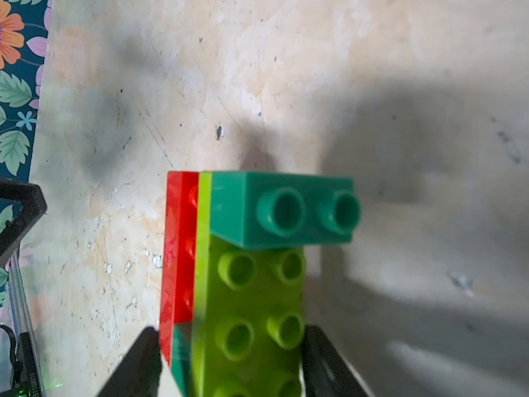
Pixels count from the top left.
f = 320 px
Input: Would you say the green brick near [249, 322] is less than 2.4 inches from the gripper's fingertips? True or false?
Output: true
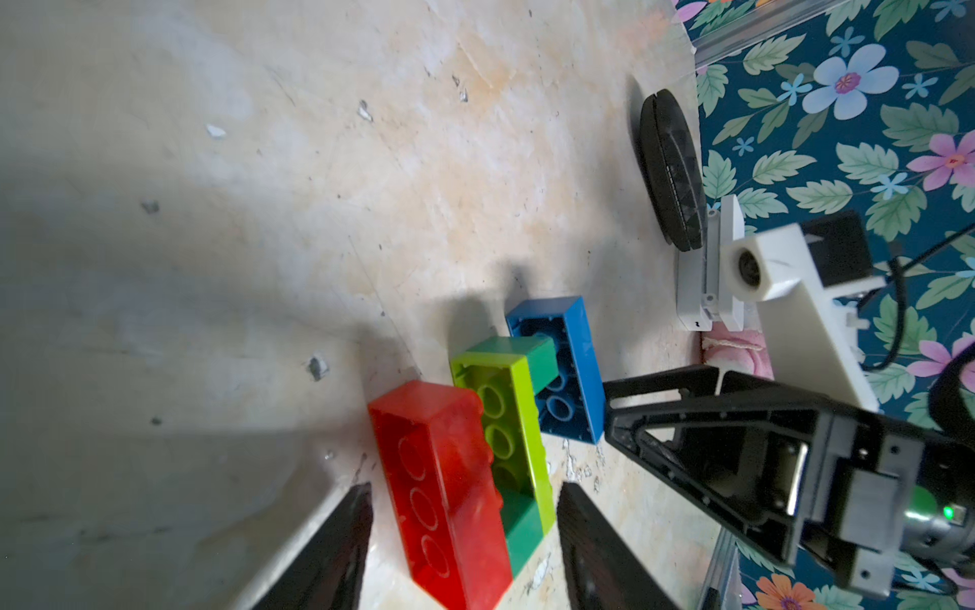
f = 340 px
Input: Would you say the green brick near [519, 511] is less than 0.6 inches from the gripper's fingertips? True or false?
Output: false
